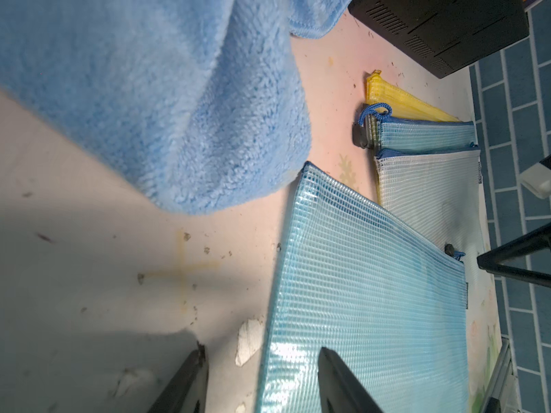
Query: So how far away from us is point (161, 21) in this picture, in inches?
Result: Approximately 2.8 in
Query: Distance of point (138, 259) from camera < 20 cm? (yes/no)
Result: Yes
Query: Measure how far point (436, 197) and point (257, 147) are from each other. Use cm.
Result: Approximately 27.9 cm
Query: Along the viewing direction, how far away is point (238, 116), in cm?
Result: Approximately 9.4 cm
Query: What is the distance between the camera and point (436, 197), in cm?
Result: Approximately 29.2 cm
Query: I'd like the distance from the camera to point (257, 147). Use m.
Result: Approximately 0.098 m
